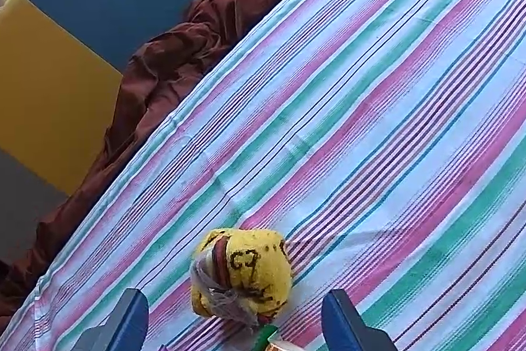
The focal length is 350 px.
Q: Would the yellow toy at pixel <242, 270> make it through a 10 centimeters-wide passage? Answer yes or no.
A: Yes.
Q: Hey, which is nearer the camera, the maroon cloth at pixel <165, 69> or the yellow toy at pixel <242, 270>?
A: The yellow toy.
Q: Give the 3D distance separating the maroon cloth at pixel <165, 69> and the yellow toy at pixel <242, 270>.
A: About 465 millimeters.
